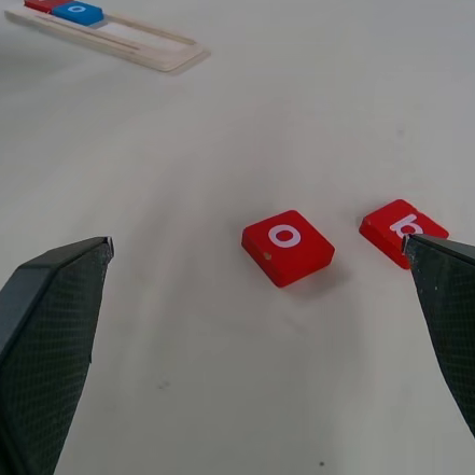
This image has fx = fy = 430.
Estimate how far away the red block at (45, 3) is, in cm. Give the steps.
Real span ~ 3.4 cm
Edges: (24, 3), (65, 3)
Span in the image = 65 - 24 = 41 px
Depth = focal length * real span / span in the image = 430 * 3.4 / 41 = 35.7 cm
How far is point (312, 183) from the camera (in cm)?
23.5
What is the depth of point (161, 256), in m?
0.188
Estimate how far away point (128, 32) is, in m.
0.354
